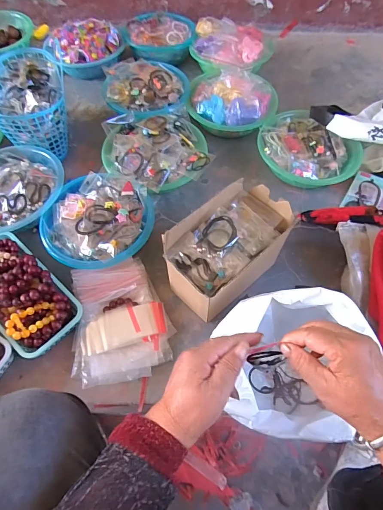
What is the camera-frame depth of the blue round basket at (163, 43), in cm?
103.3
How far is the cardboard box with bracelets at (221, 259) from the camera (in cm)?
61.6
